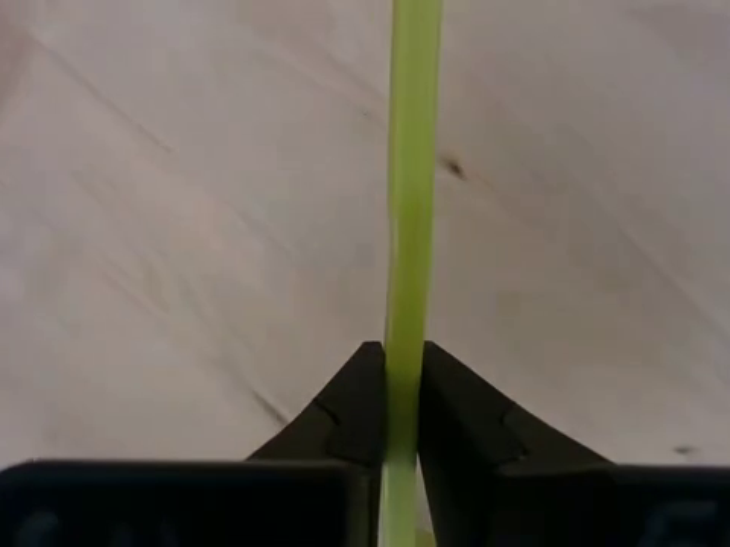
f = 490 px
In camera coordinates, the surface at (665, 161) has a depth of 12 centimeters.
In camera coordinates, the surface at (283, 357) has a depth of 14 centimeters.
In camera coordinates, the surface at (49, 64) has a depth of 14 centimeters.
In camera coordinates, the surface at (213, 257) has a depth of 14 centimeters.
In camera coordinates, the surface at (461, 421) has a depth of 7 centimeters.
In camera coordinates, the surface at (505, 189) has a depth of 12 centimeters.
